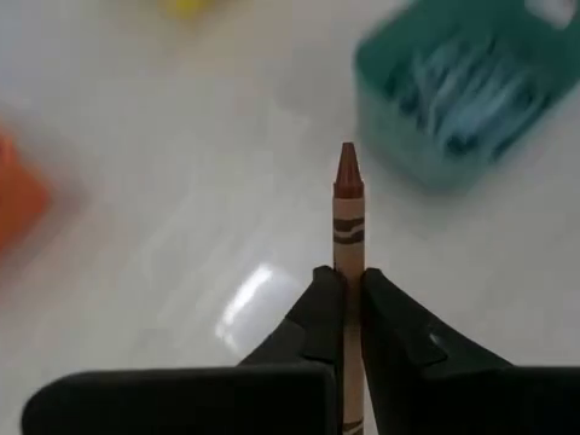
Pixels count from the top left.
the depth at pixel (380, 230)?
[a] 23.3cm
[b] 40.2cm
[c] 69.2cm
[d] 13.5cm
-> a
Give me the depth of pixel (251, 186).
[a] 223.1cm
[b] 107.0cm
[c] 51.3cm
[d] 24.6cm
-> d
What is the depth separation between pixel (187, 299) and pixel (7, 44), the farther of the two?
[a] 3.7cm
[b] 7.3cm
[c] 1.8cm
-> b
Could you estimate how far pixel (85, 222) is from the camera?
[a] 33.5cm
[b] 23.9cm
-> b
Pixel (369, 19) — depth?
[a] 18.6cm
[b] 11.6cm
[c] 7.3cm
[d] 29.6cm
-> d
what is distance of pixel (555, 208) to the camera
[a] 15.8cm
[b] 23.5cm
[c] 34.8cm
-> b
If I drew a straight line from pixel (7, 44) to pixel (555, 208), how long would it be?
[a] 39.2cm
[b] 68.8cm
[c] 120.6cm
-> a
